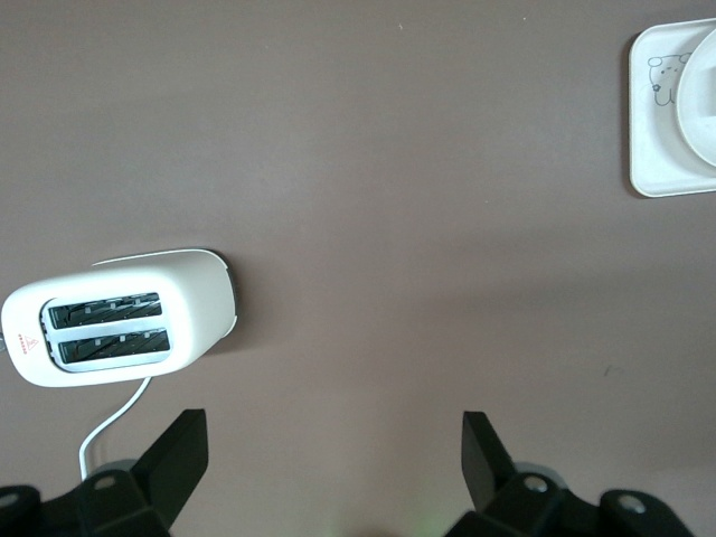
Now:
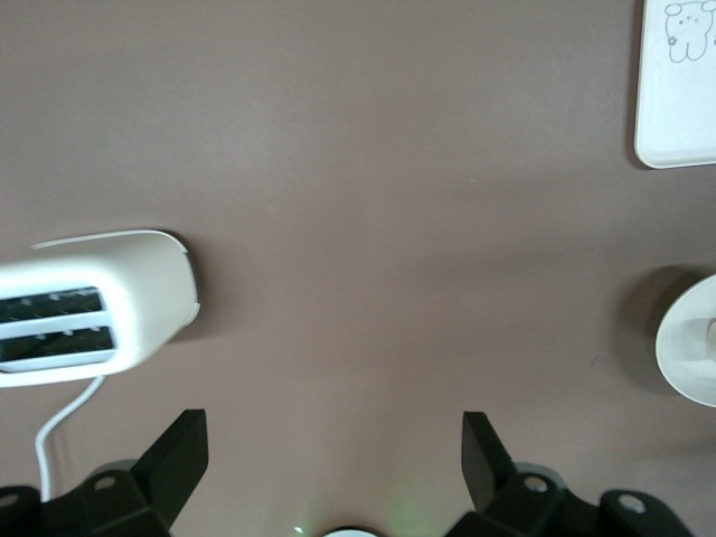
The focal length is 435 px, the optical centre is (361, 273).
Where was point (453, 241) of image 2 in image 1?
[470, 257]
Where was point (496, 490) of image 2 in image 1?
on the gripper
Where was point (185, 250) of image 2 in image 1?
[226, 266]
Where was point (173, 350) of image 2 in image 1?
[212, 361]
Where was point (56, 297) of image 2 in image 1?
[114, 306]
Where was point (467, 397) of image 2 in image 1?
[487, 407]
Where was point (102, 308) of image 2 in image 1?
[158, 312]
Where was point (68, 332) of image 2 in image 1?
[122, 339]
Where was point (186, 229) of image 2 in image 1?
[227, 249]
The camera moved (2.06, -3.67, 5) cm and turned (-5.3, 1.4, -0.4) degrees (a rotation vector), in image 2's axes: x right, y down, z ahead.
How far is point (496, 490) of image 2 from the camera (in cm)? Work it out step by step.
In image 1: it moves with the camera, so can't triangulate
Depth ≈ 11.4 cm
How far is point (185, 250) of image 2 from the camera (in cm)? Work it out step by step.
In image 1: (226, 266)
Lens distortion: small
Corrected for the turn = (226, 266) rotated by (5.3, -1.4, 0.4) degrees = (214, 224)
Parallax in x = 214 − 185 = 29 px
Pixels from centre = 214 − 361 = -147 px
Depth = (focal length × move right − pixels from centre × move ahead) / parallax = (435 × 2.06 − (-147) × 5) / 29 = (896.1 − (-735)) / 29 = 1631.1 / 29 = 56.2 cm
